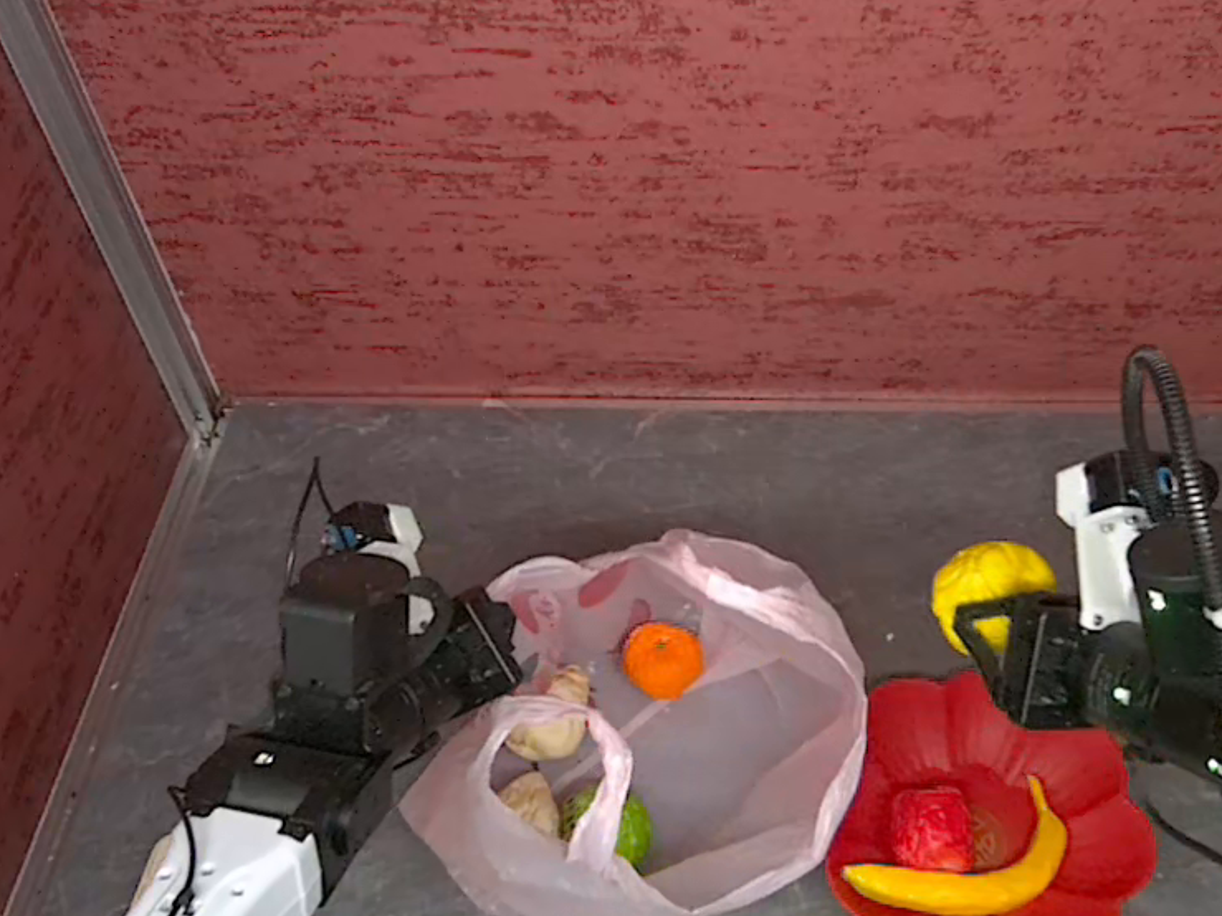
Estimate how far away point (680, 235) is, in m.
1.10
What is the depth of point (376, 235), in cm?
110.9
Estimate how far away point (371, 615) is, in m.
0.62
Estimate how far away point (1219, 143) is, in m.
1.03
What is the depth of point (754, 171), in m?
1.05
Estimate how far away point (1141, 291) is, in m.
1.16
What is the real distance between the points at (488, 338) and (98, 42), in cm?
41.2
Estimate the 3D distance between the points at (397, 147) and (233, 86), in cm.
13.6
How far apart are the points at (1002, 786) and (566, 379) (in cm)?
60.5
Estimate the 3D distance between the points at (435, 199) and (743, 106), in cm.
29.0
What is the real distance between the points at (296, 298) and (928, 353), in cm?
63.0
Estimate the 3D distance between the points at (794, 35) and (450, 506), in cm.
53.6
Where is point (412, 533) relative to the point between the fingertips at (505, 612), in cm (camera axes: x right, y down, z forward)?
-4.6, -5.6, -7.3
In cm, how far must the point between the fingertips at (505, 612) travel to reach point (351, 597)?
22.7
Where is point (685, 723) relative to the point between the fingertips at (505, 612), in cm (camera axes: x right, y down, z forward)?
12.1, 10.7, 17.5
